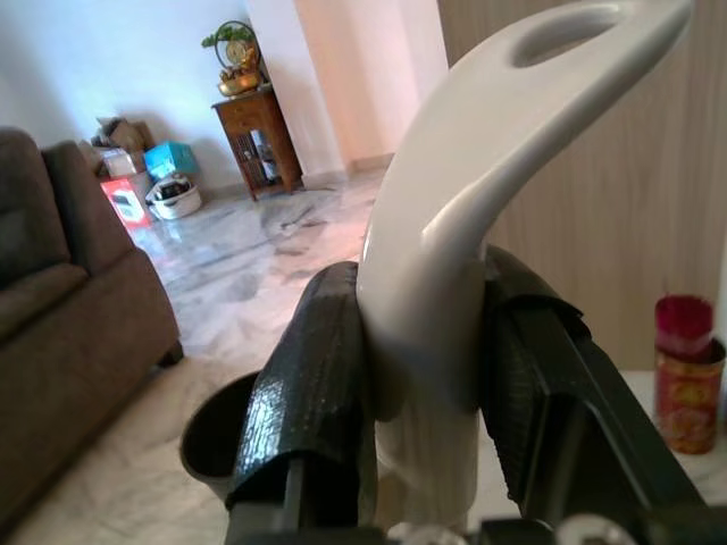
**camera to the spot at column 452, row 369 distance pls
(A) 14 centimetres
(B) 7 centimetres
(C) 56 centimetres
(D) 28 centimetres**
B

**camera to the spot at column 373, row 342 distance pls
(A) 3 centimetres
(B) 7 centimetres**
B

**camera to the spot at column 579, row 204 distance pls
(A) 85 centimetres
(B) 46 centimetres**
A

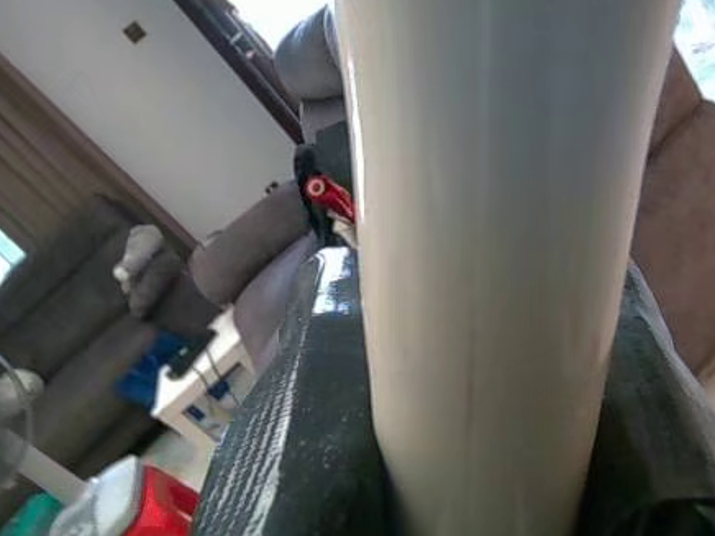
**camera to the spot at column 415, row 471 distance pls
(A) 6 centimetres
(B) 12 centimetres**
A

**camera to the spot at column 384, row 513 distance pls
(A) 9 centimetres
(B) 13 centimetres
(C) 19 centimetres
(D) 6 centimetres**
D

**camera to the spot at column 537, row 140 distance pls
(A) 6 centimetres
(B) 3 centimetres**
A

